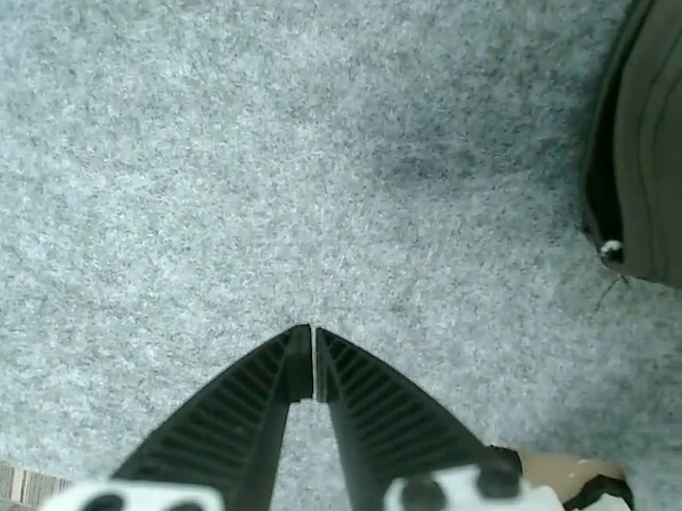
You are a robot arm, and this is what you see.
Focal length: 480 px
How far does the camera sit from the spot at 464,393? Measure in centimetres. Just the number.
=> 20.5
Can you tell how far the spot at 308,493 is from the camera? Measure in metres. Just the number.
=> 0.230
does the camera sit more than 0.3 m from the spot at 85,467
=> No.
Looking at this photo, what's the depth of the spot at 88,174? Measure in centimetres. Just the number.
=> 18.3
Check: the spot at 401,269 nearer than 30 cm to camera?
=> Yes.
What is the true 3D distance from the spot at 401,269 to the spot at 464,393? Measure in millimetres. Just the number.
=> 62
